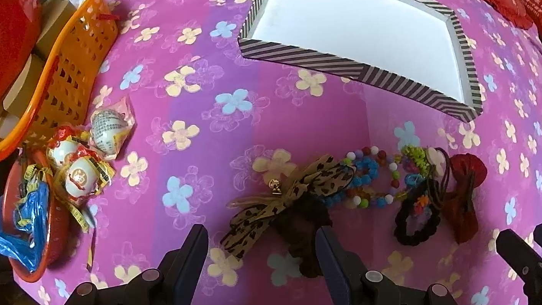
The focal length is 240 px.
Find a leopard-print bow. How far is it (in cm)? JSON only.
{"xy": [324, 177], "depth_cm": 19.4}
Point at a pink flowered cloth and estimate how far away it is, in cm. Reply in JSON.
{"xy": [216, 113], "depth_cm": 26.3}
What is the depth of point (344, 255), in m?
0.09
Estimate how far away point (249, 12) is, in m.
0.24
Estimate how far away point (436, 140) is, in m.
0.23
